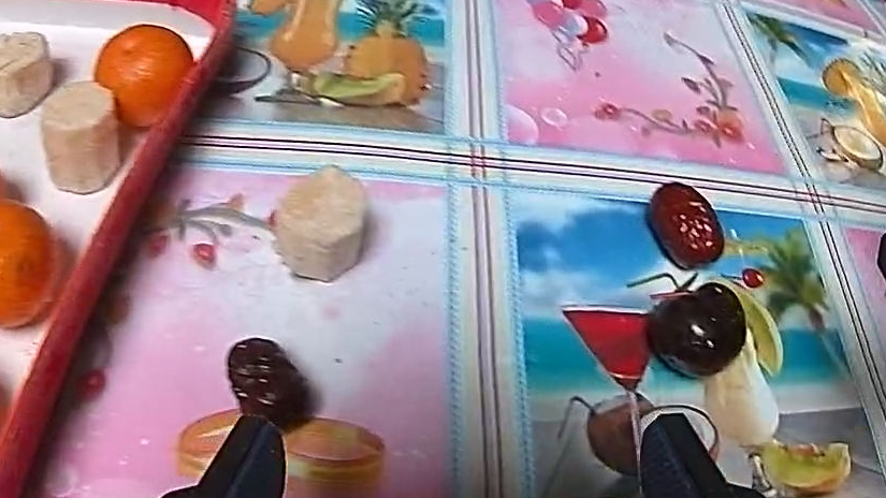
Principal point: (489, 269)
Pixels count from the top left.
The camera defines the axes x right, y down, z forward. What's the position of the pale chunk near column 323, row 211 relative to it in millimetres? (-38, -12, 181)
